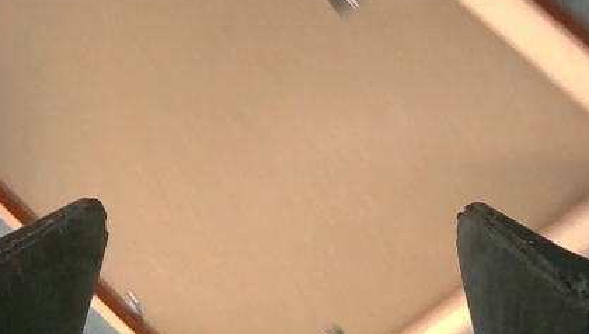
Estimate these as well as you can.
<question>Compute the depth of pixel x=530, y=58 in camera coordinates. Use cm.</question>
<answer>about 20.4 centimeters</answer>
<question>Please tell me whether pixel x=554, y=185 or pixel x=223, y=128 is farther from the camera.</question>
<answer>pixel x=223, y=128</answer>
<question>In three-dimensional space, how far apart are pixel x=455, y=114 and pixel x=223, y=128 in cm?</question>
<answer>about 11.9 centimeters</answer>
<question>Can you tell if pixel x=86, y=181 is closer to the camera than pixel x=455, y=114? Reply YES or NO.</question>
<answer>NO</answer>
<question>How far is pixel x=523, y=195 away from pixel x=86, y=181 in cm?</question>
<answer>about 25.7 centimeters</answer>
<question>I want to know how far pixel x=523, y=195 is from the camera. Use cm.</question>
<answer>about 23.7 centimeters</answer>
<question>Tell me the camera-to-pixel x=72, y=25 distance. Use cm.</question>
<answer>about 32.2 centimeters</answer>
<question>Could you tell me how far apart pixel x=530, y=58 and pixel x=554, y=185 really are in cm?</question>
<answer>about 5.3 centimeters</answer>
